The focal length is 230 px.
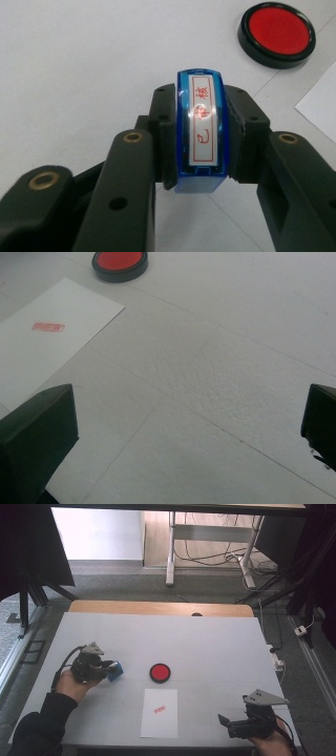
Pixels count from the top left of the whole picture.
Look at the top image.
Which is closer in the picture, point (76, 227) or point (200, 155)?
point (76, 227)

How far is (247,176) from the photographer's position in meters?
0.091

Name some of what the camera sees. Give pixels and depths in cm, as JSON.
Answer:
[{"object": "blue stamp", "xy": [203, 131], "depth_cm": 9.8}]

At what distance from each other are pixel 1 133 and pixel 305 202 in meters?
0.184

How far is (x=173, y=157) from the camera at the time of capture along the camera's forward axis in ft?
0.294

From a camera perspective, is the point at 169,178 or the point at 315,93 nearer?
the point at 169,178

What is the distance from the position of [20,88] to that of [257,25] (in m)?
0.200

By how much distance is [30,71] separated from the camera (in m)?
0.183

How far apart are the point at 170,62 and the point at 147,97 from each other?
38 millimetres

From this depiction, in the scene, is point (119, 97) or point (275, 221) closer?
point (275, 221)

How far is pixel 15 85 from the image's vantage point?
178mm

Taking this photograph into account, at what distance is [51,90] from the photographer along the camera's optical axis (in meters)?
0.177

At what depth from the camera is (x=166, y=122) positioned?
85mm

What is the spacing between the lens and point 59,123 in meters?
0.167

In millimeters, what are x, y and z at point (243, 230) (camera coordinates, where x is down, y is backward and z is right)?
(67, -143, 49)

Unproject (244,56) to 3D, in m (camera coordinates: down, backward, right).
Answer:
(-0.062, -0.198, 0.068)

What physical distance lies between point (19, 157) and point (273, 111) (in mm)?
187

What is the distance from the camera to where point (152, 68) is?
18.8 cm
